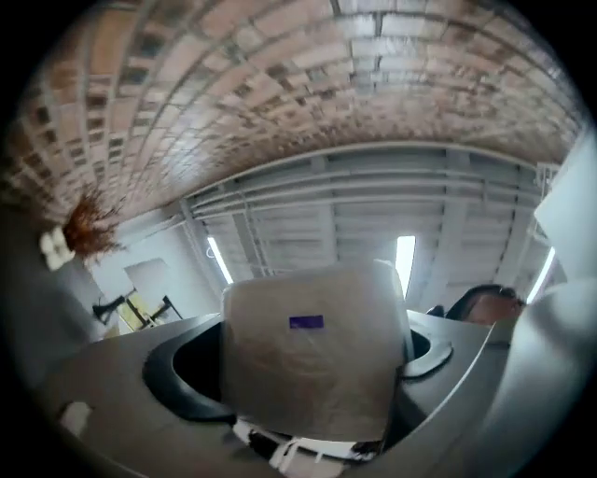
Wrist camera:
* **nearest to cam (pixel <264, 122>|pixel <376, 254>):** pixel <264, 122>
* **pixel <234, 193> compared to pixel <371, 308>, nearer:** pixel <371, 308>
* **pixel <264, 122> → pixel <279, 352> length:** 2.1 feet
